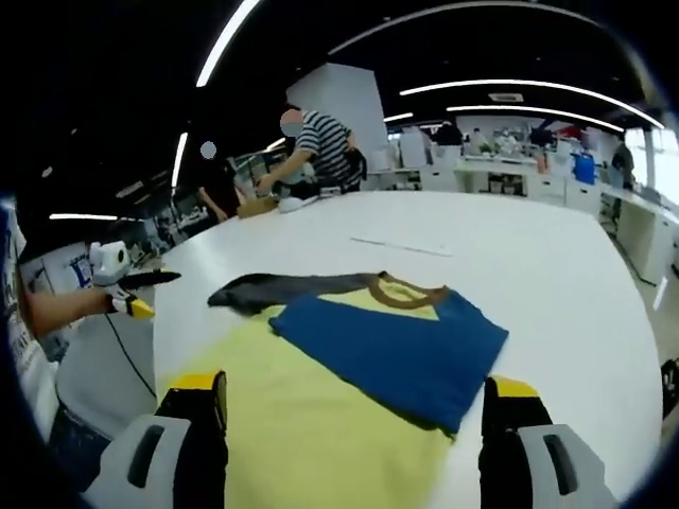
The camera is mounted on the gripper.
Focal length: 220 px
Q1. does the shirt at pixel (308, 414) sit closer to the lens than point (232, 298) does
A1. Yep.

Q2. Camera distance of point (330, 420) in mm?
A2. 188 millimeters.

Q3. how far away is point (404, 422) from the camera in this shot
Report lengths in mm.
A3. 171 millimeters.

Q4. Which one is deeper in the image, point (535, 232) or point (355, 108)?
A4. Point (355, 108).

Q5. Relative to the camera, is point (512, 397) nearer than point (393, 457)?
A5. Yep.

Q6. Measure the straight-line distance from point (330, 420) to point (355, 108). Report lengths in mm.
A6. 3416 millimeters.

